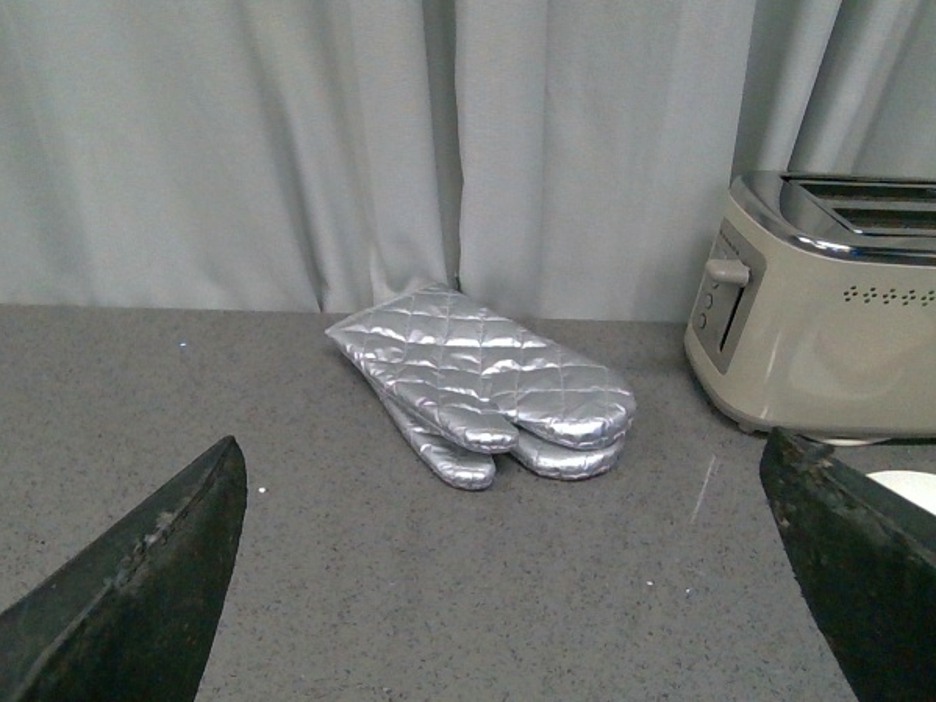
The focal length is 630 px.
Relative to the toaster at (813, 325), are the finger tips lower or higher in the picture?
Lower
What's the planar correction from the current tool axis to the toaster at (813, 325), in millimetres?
Right by 271 millimetres / down by 157 millimetres
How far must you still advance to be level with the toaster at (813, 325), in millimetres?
322 millimetres
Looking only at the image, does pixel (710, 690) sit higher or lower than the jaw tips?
Lower
